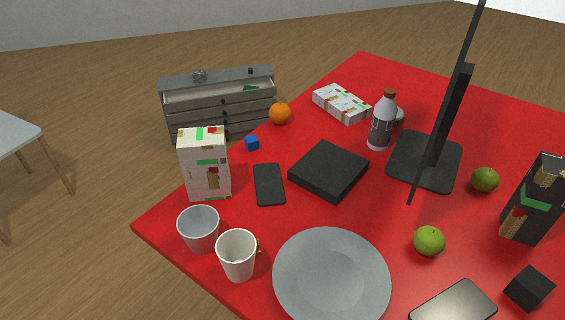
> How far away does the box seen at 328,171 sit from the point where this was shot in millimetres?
About 898 millimeters from the camera.
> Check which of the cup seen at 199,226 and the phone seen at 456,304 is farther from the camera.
I think the cup.
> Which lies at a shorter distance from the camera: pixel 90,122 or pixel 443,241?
Pixel 443,241 is the nearer one.
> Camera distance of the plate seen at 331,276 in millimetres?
Maybe 719 millimeters.
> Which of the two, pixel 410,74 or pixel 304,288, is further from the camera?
Pixel 410,74 is the farther one.
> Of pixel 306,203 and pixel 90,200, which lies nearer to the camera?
Pretty sure it's pixel 306,203.
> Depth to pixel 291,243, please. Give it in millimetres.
I'd estimate 759 millimeters.
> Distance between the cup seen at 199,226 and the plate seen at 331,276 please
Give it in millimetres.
Close to 300 millimeters.
